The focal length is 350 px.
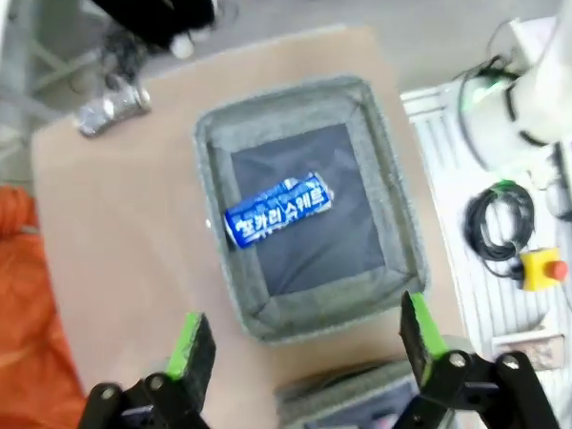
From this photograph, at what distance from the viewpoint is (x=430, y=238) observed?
0.45 metres

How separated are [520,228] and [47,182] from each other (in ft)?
2.79

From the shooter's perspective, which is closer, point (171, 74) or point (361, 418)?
point (361, 418)

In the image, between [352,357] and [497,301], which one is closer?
[352,357]

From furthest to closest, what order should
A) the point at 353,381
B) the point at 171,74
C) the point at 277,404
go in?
the point at 171,74, the point at 277,404, the point at 353,381

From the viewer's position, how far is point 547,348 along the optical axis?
469 mm

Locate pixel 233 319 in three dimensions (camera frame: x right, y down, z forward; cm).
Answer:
(-7.2, 14.2, 44.8)

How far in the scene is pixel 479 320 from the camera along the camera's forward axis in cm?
56.6

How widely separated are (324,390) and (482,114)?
50.2 cm

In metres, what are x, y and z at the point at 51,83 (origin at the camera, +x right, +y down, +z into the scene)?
(-1.243, -0.699, 1.439)

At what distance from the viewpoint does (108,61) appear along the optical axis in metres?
1.43

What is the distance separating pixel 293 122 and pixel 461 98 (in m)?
0.36

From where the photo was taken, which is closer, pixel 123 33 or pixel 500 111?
pixel 500 111

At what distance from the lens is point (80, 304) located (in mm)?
457

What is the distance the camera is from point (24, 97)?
0.75 m

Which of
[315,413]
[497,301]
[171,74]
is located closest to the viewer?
[315,413]

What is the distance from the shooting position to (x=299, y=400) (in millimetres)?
377

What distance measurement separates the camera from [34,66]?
1451mm

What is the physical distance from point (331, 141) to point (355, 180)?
0.06 m

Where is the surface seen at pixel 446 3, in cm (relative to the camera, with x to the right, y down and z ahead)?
(77.9, -103.5, 133.7)

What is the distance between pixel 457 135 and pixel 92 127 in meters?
0.62

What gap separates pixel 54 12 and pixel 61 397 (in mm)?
2126

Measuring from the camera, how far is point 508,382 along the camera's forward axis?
0.07 metres
